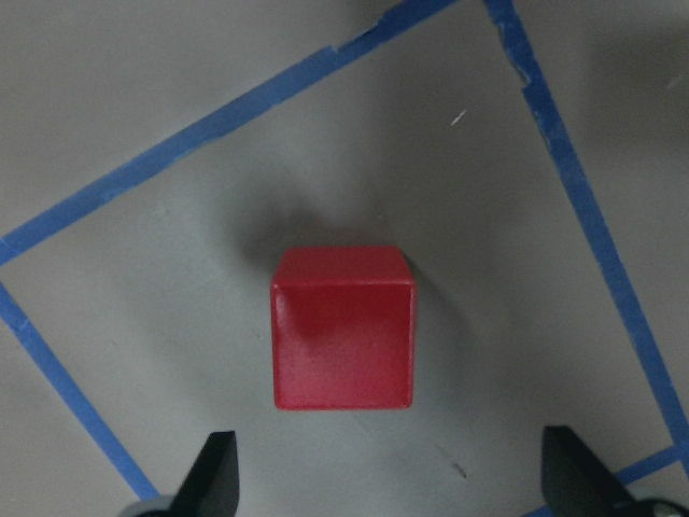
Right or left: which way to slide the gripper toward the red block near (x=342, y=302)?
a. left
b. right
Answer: a
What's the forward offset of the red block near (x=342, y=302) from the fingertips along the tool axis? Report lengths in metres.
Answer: 0.010 m.
